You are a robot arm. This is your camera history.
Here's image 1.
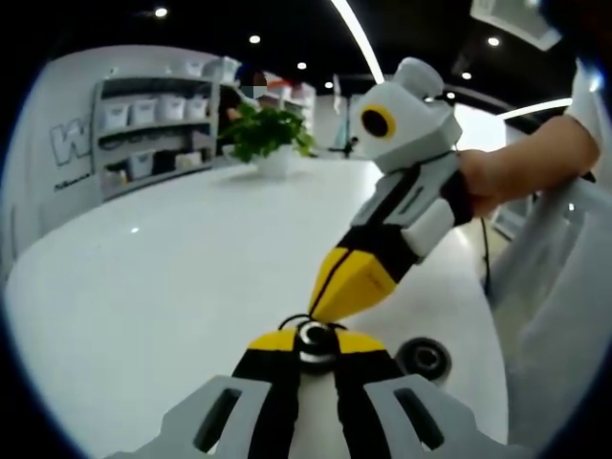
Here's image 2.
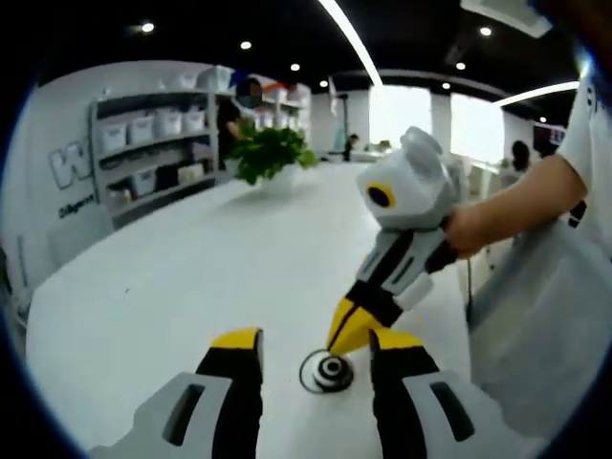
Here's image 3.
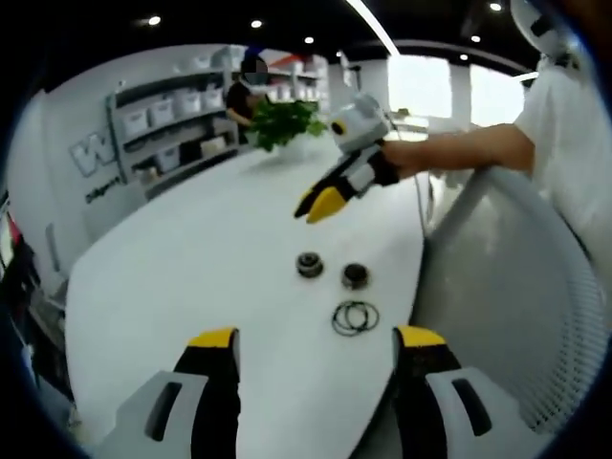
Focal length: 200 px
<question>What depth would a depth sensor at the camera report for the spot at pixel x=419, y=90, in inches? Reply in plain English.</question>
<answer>Approximately 133.3 inches.</answer>
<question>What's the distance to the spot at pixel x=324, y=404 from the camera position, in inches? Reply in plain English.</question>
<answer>Close to 6.1 inches.</answer>
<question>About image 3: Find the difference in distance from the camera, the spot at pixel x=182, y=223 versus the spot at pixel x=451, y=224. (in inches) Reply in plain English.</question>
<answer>Around 9.6 inches, I think.</answer>
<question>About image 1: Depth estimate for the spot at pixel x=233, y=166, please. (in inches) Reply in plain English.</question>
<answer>Its depth is about 46.7 inches.</answer>
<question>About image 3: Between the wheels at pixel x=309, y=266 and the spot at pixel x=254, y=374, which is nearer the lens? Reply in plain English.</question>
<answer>Closer: the spot at pixel x=254, y=374</answer>
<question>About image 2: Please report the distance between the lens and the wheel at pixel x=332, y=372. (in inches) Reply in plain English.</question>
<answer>Roughly 6.6 inches from the viewpoint.</answer>
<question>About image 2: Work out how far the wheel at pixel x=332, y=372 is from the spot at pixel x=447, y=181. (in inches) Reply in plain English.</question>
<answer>It's about 8.0 inches.</answer>
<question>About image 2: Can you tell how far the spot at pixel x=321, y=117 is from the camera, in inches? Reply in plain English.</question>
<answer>Maybe 176.8 inches.</answer>
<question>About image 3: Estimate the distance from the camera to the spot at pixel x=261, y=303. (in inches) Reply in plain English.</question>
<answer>10.9 inches, roughly.</answer>
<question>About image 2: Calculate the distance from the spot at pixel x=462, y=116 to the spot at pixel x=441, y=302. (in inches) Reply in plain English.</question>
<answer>Approximately 215.6 inches.</answer>
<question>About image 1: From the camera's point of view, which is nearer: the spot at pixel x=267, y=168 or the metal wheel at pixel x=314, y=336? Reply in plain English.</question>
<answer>The nearer one is the metal wheel at pixel x=314, y=336.</answer>
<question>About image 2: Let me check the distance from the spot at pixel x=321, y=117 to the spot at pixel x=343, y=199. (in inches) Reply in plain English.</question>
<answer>Roughly 185.1 inches.</answer>
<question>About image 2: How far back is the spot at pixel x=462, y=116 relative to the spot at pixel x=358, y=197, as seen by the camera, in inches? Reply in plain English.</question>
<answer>by 99.0 inches</answer>
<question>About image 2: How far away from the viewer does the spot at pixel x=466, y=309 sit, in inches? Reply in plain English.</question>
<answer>I'd say 9.2 inches.</answer>
